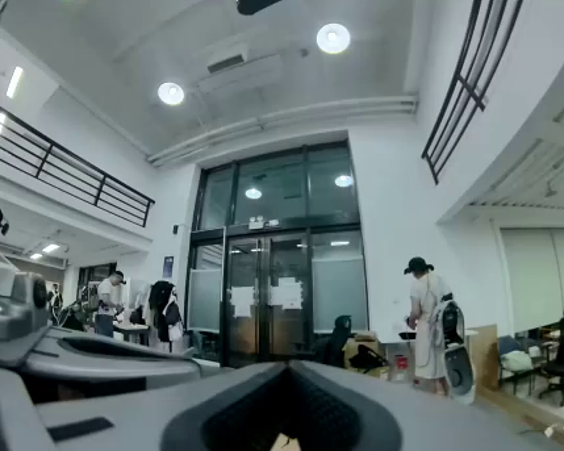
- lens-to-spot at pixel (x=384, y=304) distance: 2.5 m.
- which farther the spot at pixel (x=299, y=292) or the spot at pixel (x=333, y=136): The spot at pixel (x=333, y=136).
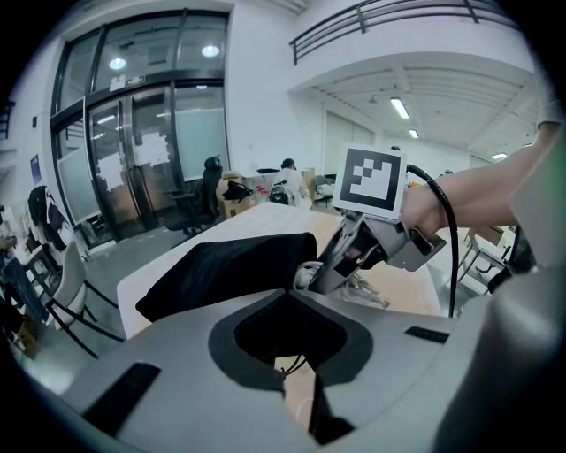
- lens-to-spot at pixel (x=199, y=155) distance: 2.0 m.
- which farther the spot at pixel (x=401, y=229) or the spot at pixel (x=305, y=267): The spot at pixel (x=305, y=267).
